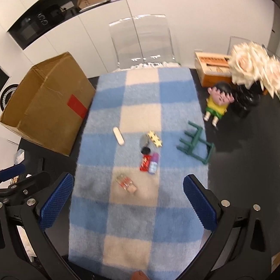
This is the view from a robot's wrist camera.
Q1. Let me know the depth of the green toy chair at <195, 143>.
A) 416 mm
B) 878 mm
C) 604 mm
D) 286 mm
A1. D)

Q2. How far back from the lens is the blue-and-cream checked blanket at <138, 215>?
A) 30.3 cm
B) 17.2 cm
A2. A)

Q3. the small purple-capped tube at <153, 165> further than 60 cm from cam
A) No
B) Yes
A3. A)

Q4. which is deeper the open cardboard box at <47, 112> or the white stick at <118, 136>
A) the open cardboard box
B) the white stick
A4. B)

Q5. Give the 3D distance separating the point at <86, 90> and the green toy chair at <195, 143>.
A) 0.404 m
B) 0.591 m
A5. A)

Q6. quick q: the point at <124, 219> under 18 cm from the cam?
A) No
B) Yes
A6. A)

